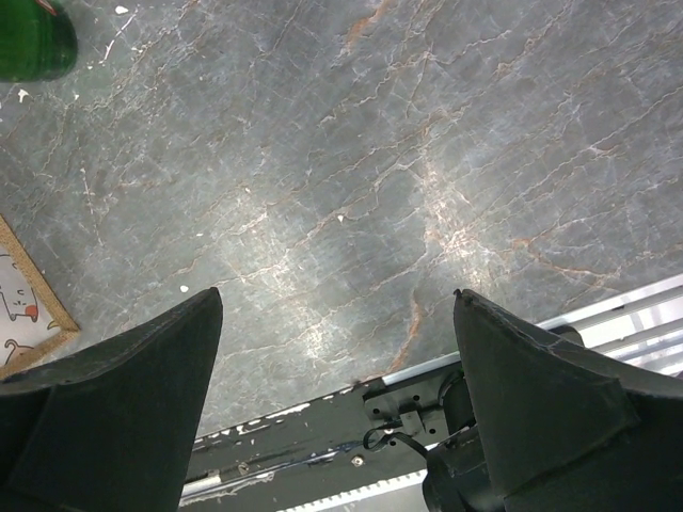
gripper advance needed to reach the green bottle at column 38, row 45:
20.9 cm
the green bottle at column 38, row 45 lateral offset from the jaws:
20.3 cm to the left
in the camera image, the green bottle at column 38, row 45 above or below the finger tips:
above
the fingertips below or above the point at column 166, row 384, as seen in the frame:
above
